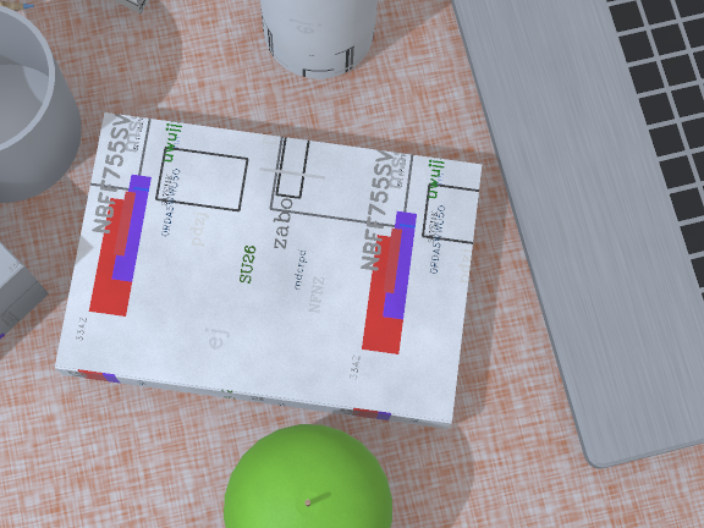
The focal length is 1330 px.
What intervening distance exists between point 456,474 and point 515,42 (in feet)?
0.795

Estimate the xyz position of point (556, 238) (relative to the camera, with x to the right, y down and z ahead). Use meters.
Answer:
(0.110, -0.014, 0.717)

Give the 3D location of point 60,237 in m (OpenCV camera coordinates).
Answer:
(-0.158, -0.014, 0.722)

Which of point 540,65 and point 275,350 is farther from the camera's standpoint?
point 540,65

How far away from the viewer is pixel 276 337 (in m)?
0.688

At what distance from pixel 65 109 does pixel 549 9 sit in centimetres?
27.5

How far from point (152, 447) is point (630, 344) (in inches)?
10.13

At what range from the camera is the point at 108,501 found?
689 millimetres

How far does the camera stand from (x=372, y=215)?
0.706m

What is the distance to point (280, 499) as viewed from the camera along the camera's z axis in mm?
617

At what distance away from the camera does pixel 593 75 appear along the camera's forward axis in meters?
0.741

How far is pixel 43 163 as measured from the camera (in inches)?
27.42

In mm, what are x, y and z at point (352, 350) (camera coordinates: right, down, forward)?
(0, 45, 688)

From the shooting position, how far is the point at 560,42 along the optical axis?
2.445 ft

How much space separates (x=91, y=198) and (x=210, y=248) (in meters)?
0.069

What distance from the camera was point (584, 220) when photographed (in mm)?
720

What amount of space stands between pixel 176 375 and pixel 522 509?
0.192 meters

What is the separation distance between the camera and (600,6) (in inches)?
29.57

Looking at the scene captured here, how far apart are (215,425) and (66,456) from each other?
7.9cm
